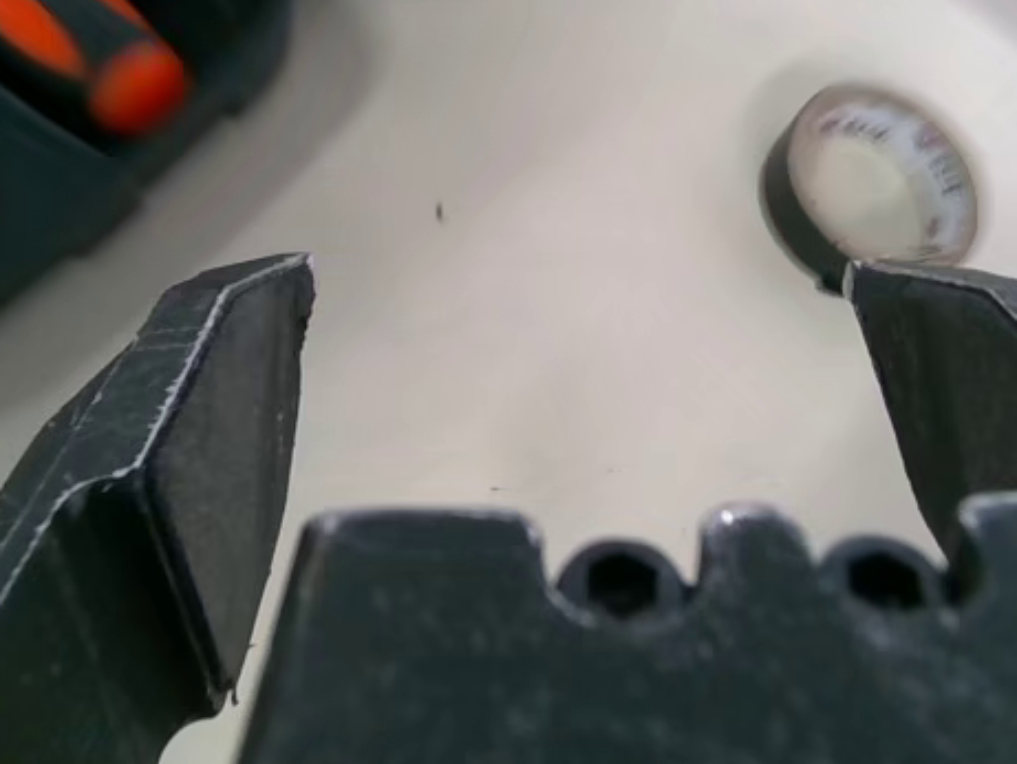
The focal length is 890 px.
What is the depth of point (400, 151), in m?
0.213
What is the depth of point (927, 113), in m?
0.232
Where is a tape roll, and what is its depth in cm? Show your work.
Position in the image: (868, 179)
Edge pixels: (764, 207), (965, 157)
Span in the image = √((965 − 764)² + (207 − 157)²) = 207 px
Real span ≈ 5.4 cm
Depth = focal length × real span ÷ span in the image = 890 × 5.4 ÷ 207 = 23.2 cm
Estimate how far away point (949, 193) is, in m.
0.224
